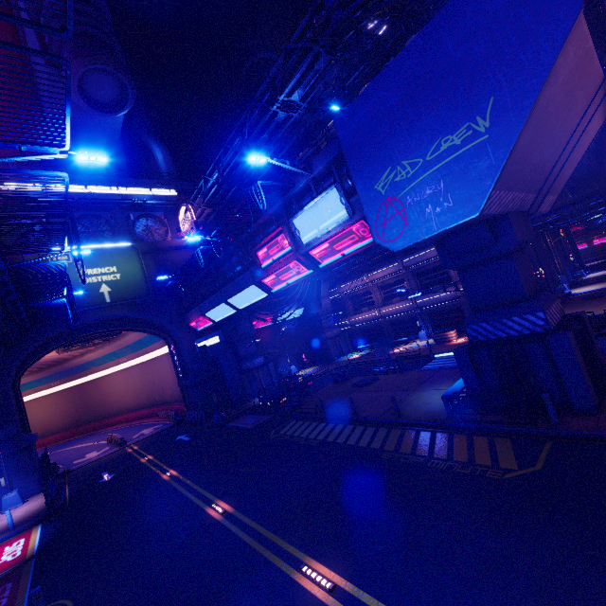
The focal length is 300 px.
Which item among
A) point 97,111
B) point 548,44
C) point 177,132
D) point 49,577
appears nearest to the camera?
point 548,44

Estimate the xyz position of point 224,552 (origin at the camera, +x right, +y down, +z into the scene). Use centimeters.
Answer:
(-243, 776, 943)

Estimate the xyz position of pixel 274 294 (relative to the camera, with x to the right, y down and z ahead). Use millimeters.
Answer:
(-1975, -615, 20719)

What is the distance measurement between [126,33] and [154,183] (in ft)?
125

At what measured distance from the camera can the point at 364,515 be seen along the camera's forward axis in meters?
9.07

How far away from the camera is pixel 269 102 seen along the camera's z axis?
73.9 ft

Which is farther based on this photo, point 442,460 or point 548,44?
point 442,460

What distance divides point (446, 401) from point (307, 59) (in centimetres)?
2113

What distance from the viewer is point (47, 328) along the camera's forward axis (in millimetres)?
24828

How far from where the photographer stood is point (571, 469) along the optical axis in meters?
8.27

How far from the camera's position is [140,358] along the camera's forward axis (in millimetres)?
42750

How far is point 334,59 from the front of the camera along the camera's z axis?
20.2 meters

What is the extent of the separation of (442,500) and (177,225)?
37.4 m

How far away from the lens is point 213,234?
18.1 meters

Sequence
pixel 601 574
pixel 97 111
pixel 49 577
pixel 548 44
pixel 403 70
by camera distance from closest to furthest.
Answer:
pixel 601 574
pixel 548 44
pixel 403 70
pixel 49 577
pixel 97 111

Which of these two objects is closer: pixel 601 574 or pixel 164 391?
pixel 601 574

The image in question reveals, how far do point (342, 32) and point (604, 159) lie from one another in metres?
25.9

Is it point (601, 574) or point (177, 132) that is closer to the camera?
point (601, 574)

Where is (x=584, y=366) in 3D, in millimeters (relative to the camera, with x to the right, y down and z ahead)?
(9704, 2202, 10438)

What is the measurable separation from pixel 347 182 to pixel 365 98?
3.08 metres

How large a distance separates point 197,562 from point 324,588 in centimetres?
461

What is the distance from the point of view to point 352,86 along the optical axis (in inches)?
1017

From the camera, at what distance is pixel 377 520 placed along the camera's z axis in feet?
28.6
